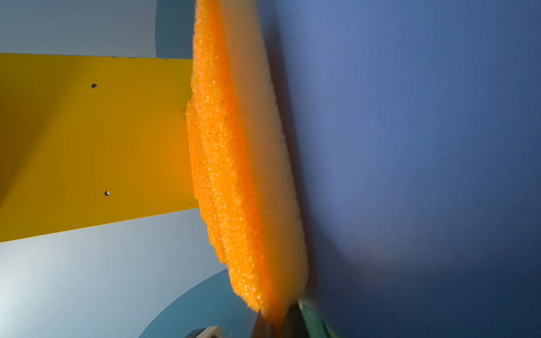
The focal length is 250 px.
Between the spot at column 61, row 169 and the spot at column 145, row 301, the lens is nearest to the spot at column 61, row 169.
When the spot at column 130, row 334 and the spot at column 1, row 328 are compared by camera distance, the farther is the spot at column 130, row 334.
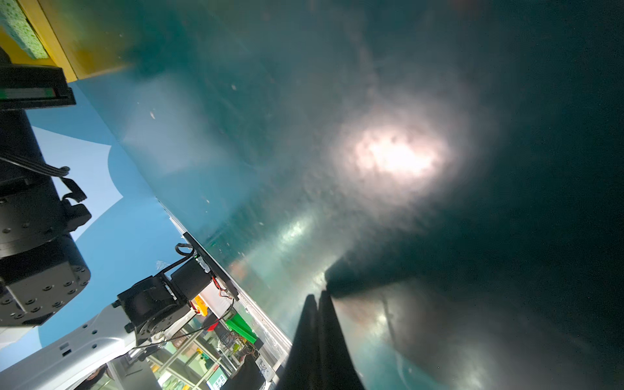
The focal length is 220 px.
Between the spot at column 130, row 19 and the spot at column 511, row 71, the lens is nearest to the spot at column 511, row 71.
When the spot at column 80, row 328 and the spot at column 225, row 84 are compared by camera distance, the farther is the spot at column 80, row 328.
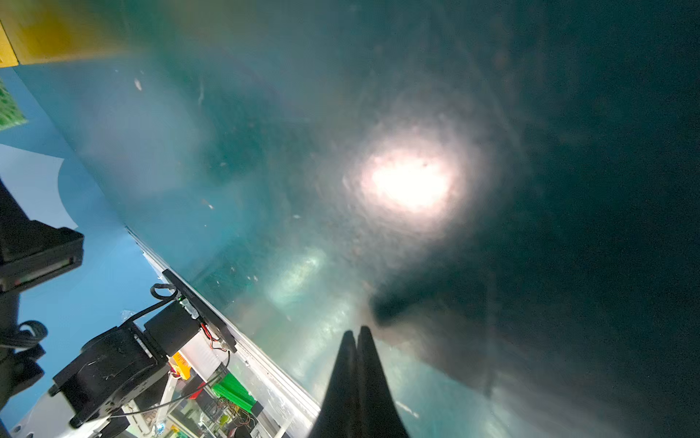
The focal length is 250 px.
Between the spot at column 280, row 74 and the spot at column 168, row 51, the lens is nearest to the spot at column 280, row 74.
When the spot at column 405, row 395 and the spot at column 300, row 179 are compared by camera distance, the farther is the spot at column 405, row 395.
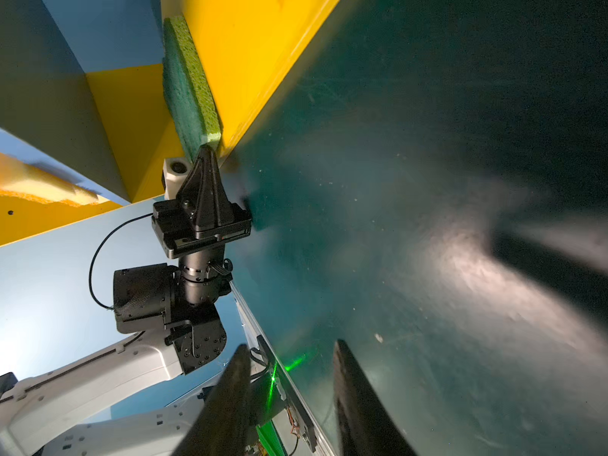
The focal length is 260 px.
Between the spot at column 51, row 391 and the spot at column 458, row 136, the lens is nearest to the spot at column 458, row 136.
When the spot at column 86, row 189 and the spot at column 388, row 182 are compared by camera distance, the farther is the spot at column 86, row 189.
